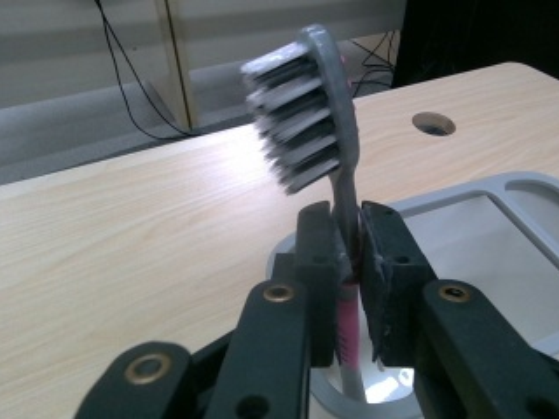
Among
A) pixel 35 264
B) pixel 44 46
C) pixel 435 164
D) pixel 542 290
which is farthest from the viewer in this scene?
pixel 44 46

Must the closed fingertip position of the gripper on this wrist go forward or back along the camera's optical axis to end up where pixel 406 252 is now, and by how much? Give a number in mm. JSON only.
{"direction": "back", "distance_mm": 32}

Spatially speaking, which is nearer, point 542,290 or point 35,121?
point 542,290

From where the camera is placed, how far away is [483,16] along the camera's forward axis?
3.988ft

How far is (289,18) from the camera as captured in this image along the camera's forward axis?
1479mm

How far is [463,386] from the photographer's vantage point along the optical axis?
0.054 m

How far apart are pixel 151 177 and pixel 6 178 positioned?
1.297 m

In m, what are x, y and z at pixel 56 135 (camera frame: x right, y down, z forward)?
(-0.860, -0.288, 1.535)

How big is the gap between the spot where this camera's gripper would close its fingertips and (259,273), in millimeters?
169

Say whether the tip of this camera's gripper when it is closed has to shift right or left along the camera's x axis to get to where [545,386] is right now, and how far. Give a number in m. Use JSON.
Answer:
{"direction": "right", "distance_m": 0.017}

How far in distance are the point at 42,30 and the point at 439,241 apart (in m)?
1.317

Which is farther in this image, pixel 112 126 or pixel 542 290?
pixel 112 126

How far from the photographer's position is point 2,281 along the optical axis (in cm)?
27.1

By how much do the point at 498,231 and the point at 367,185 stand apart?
0.535 feet

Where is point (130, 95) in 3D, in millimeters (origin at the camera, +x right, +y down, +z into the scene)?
(-580, -448, 1527)

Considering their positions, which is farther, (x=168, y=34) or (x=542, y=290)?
(x=168, y=34)

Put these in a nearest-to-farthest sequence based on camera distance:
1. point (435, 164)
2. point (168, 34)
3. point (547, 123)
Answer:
point (435, 164) < point (547, 123) < point (168, 34)

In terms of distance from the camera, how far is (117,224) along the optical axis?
12.15 inches

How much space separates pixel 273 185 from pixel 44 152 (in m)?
1.431

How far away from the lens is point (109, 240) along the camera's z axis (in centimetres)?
29.7

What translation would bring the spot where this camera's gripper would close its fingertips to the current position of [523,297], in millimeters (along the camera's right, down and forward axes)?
(113, 40, 81)

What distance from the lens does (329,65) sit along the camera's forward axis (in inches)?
3.03

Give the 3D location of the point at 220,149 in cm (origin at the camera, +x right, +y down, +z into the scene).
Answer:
(-5.7, -5.9, 37.9)

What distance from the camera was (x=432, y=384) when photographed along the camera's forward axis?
0.069 metres

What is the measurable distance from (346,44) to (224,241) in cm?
213.4

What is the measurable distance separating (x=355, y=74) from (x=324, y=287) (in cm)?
209.3

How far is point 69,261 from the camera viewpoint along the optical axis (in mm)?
283
